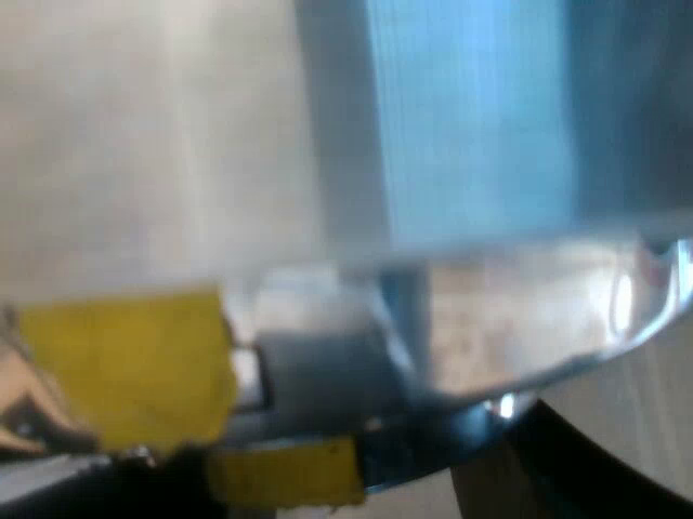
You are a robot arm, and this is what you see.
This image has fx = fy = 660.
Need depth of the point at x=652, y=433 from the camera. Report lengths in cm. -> 37.5
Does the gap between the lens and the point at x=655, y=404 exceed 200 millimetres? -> yes
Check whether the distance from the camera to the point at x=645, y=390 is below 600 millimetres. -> yes
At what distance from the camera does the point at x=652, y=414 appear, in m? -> 0.379
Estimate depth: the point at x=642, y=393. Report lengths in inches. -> 15.0
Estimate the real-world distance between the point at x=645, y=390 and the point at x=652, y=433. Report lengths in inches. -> 0.9
